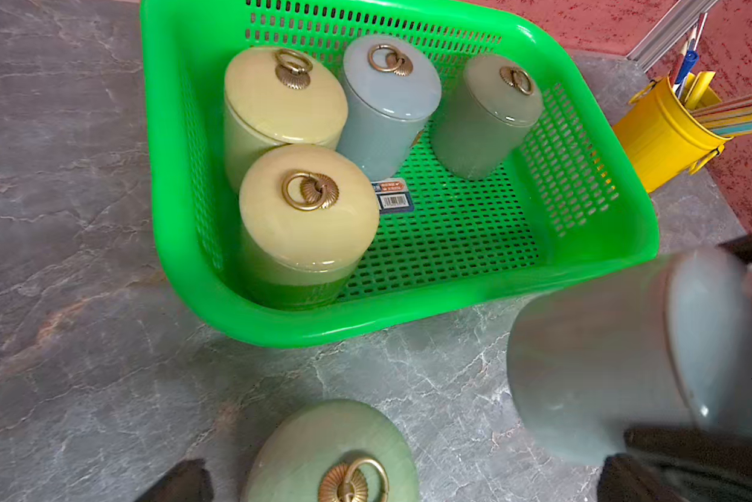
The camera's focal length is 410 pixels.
[request] How far is the glossy pale tea canister at pixel <286, 106> from where the fingertips are?
[reply] 21.7cm
[request] How far past the fingertips, in the pointing direction, is the grey canister at pixel <491, 110>?
[reply] 29.4cm
[request] Which way is the grey canister at pixel <491, 110> from the fingertips, left or right, and how far?
[reply] right by 7.4cm
[request] Report the distance the green basket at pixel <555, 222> lies ahead of the fingertips along the gripper's heading.
[reply] 32.1cm
[request] Need the vertical delta between the gripper's pointing axis and the grey canister at pixel <491, 110> in gripper coordinates.
[reply] up by 2.7cm
[request] On which side, left or right, of the fingers is the green basket?
[reply] right
